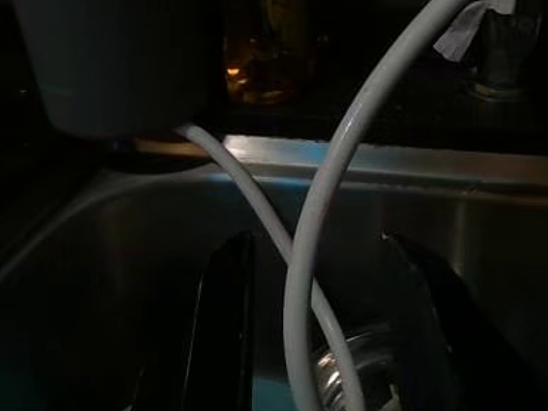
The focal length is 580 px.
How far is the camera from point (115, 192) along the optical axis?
35.9cm

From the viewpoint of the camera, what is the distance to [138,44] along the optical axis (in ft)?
1.06

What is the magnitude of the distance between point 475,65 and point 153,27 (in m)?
0.21

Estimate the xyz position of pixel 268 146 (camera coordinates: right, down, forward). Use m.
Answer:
(-0.004, -0.038, 0.364)

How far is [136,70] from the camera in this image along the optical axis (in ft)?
1.08

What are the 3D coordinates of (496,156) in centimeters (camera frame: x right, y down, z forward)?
(13.0, -2.9, 33.4)

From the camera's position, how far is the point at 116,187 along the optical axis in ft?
1.19

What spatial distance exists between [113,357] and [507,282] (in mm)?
252

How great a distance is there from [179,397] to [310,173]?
29.2cm

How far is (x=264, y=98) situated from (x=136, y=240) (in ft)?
0.41

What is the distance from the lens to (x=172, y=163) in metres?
0.38

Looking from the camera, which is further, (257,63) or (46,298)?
(257,63)

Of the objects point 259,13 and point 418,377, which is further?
point 259,13

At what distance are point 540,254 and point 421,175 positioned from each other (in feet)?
0.27

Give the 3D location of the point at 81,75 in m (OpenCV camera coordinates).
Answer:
(-0.113, -0.076, 0.329)

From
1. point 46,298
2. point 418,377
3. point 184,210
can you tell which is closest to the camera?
point 418,377

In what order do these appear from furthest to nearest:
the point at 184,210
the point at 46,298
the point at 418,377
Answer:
the point at 184,210, the point at 46,298, the point at 418,377

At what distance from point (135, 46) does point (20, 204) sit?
111mm

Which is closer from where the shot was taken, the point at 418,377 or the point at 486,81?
the point at 418,377

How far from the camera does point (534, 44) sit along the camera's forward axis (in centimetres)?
30.3

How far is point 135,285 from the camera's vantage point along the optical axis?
1.214ft

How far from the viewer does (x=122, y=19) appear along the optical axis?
312mm

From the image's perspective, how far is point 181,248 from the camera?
37.5cm
